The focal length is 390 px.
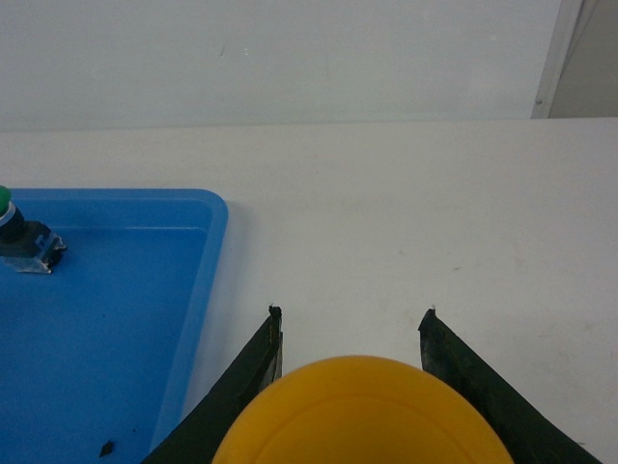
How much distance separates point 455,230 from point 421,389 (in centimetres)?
30.2

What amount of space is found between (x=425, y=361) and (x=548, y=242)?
293mm

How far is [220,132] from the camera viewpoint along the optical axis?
0.453 meters

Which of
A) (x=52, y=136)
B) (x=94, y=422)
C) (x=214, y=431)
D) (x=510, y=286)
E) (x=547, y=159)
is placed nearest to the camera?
(x=214, y=431)

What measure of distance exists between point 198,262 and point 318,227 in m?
0.109

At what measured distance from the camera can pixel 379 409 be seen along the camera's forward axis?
62 mm

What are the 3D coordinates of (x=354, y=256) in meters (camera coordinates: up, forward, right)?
(-0.012, 0.332, 0.032)

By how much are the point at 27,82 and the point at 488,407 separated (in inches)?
22.90

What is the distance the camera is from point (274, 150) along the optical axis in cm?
42.7

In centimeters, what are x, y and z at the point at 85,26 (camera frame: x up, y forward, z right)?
(23.4, 41.4, -24.9)

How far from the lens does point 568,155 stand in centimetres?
40.3

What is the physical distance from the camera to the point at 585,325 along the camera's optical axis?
0.931 ft

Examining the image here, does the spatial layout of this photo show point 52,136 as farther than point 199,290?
Yes

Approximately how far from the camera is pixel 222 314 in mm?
301

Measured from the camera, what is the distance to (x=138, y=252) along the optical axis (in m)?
0.340

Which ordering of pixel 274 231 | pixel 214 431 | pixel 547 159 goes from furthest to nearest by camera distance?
pixel 547 159, pixel 274 231, pixel 214 431

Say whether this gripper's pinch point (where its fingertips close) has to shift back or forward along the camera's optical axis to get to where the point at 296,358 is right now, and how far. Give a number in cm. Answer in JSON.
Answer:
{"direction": "forward", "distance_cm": 17.7}

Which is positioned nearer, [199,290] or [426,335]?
[426,335]

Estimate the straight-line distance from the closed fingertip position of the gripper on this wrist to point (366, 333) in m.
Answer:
0.195

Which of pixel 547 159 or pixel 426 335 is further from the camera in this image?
pixel 547 159

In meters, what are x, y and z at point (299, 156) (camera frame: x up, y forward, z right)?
(0.094, 0.419, -0.019)

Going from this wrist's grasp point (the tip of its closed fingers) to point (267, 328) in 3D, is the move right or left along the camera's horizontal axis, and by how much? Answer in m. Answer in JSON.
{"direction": "left", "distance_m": 0.021}

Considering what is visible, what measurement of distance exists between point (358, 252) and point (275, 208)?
93 millimetres

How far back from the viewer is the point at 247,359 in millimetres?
79

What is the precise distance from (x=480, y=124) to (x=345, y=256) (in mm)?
249

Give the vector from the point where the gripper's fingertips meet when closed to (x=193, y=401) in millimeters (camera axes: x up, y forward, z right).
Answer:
(-84, 159, -92)

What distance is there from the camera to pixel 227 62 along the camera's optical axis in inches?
17.03
